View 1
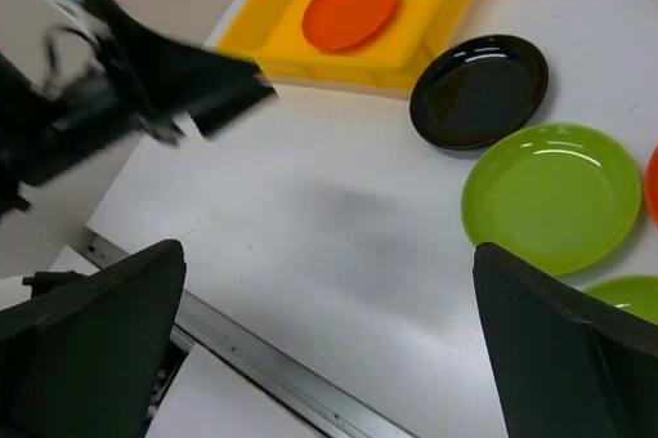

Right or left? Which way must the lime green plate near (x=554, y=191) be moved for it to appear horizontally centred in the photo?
Left.
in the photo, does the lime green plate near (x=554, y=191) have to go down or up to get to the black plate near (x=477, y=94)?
Up.
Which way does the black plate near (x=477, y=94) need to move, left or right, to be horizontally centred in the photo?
Left.
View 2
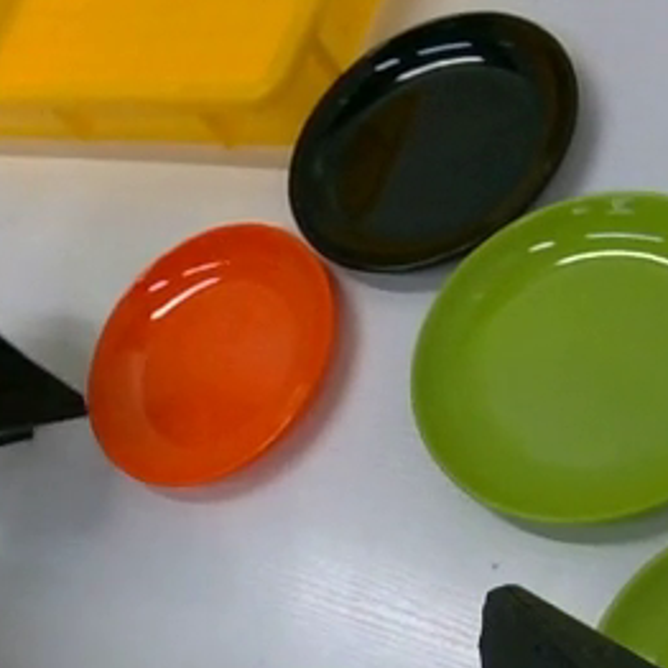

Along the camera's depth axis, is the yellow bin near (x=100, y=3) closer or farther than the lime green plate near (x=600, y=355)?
Farther.
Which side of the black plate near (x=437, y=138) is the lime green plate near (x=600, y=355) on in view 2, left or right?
Right.
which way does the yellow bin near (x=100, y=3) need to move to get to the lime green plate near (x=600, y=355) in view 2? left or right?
Right.
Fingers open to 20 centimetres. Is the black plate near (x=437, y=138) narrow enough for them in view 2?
Yes.
